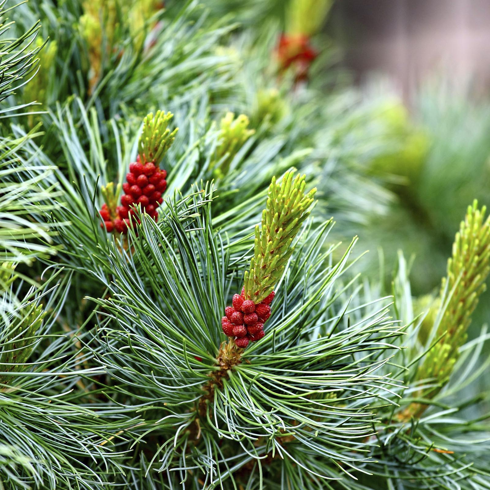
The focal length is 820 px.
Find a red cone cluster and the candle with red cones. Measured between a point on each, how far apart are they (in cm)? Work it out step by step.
Red cone cluster: pixel (135, 195), depth ≈ 39.5 cm
Candle with red cones: pixel (268, 258), depth ≈ 36.7 cm
Gap across the image ≈ 7.0 cm
Depth gap = 39.5 − 36.7 = 2.8 cm
Total distance = √(gap across the image² + depth gap²) = √(7.0² + 2.8²) = 7.5 cm
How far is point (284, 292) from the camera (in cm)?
40.0
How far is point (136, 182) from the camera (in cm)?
39.5
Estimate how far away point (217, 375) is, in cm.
39.2
